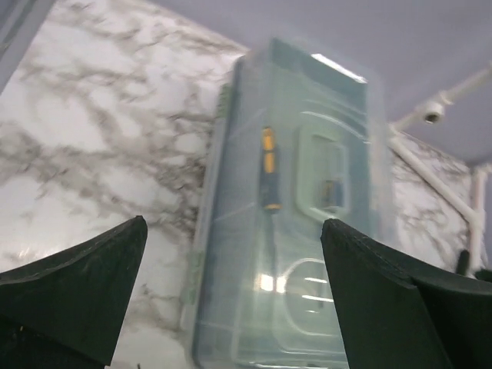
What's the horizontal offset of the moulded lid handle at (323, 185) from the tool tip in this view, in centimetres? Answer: Right by 8.7 cm
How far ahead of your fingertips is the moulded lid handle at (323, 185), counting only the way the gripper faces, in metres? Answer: Around 0.127 m
